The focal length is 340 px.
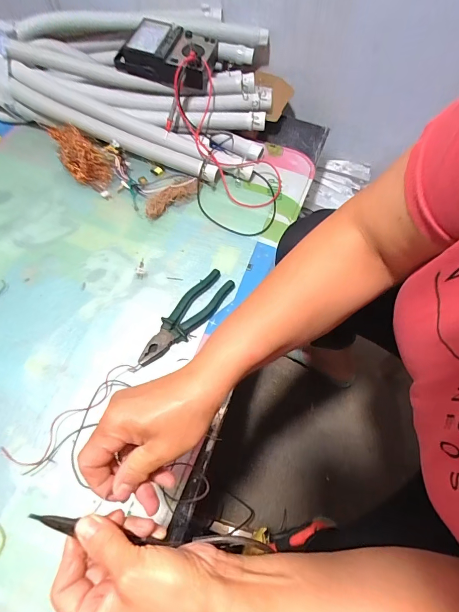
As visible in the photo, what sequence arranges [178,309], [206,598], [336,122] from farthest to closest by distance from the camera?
[336,122] → [178,309] → [206,598]

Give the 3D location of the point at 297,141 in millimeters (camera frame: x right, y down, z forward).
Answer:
(149, -362, 760)

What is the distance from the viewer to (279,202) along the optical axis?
66.7 centimetres

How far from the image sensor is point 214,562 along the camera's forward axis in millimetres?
244

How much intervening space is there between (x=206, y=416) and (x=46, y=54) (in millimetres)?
753

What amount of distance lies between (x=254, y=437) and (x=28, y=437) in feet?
1.47

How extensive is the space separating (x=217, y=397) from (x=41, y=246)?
0.50 metres

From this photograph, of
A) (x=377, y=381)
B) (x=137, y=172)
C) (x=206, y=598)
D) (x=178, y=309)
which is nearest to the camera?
(x=206, y=598)

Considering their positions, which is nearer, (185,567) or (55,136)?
(185,567)

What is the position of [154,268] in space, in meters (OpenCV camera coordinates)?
(-0.130, -0.065, 0.597)

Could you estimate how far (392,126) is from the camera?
86.7 cm

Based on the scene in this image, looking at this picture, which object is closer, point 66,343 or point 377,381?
point 66,343

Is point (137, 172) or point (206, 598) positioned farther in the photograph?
point (137, 172)

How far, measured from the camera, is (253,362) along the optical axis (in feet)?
0.93

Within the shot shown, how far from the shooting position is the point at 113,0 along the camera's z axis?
75.6cm

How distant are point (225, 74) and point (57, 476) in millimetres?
758

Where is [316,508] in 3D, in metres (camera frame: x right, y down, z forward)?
(0.176, 0.408, 0.694)

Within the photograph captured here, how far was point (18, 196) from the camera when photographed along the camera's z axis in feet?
2.15

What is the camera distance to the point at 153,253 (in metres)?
0.61

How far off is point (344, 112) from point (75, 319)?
779mm

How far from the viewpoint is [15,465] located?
1.554ft

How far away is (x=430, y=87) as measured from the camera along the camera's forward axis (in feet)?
2.58

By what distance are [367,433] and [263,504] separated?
26.7 cm
